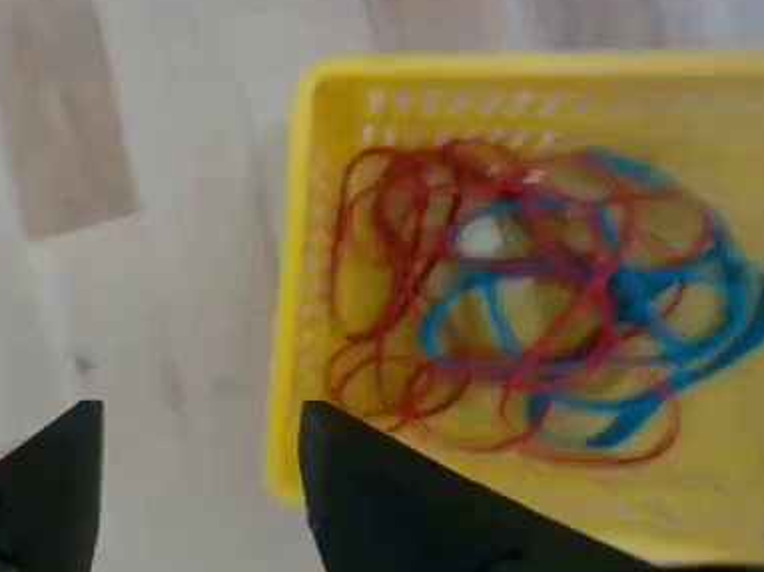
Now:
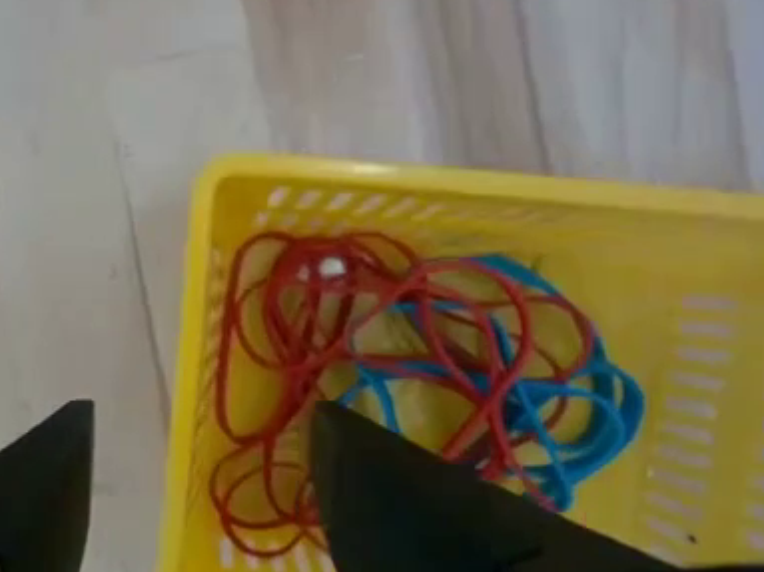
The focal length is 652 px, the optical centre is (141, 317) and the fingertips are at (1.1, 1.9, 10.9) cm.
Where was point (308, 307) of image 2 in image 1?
[414, 214]
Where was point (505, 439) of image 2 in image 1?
[615, 332]
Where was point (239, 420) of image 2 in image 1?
[352, 317]
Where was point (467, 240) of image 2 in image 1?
[570, 135]
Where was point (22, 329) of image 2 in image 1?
[162, 246]
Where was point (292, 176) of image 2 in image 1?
[382, 75]
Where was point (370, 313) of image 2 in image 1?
[474, 216]
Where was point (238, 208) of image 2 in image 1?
[339, 117]
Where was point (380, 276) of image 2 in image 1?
[483, 179]
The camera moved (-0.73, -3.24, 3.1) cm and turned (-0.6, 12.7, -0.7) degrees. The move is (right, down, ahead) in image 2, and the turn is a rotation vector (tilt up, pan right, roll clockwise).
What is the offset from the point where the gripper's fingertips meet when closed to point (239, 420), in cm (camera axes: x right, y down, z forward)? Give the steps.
In image 1: (352, 317)
Lens distortion: small
With the camera's turn undone = (352, 317) rotated by (0.6, -12.7, 0.7) degrees = (201, 312)
Disparity in y = 312 - 420 = -108 px
Pixels from centre = 312 - 317 = -5 px
Depth = (focal length × move down - pixels from centre × move ahead) / disparity = (652 × (-3.24) - (-5) × 3.1) / (-108) = (-2112.48 - (-15.5)) / (-108) = -2096.98 / (-108) = 19.4 cm
Right of the camera = (x - centre x) × depth / focal length = (239 - 141) × 19.4 / 652 = 2.9 cm
Down from the camera = (y - centre y) × depth / focal length = (420 - 317) × 19.4 / 652 = 3.1 cm
Offset = (right, down, depth) - fingertips = (2.9, 3.1, 19.4) - (1.1, 1.9, 10.9) = (1.8, 1.2, 8.5) cm
Is that point where the fingertips would close? no
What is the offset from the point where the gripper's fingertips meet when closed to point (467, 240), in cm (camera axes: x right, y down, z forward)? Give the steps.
In image 1: (570, 135)
Lens distortion: small
With the camera's turn undone = (570, 135) rotated by (0.6, -12.7, 0.7) degrees = (389, 152)
Disparity in y = 152 - 240 = -88 px
Pixels from centre = 152 - 317 = -165 px
Depth = (focal length × move down - pixels from centre × move ahead) / disparity = (652 × (-3.24) - (-165) × 3.1) / (-88) = (-2112.48 - (-511.5)) / (-88) = -1600.98 / (-88) = 18.2 cm
Right of the camera = (x - centre x) × depth / focal length = (467 - 141) × 18.2 / 652 = 9.1 cm
Down from the camera = (y - centre y) × depth / focal length = (240 - 317) × 18.2 / 652 = -2.1 cm
Offset = (right, down, depth) - fingertips = (9.1, -2.1, 18.2) - (1.1, 1.9, 10.9) = (8.0, -4.0, 7.3) cm
Is that point where the fingertips would close? no
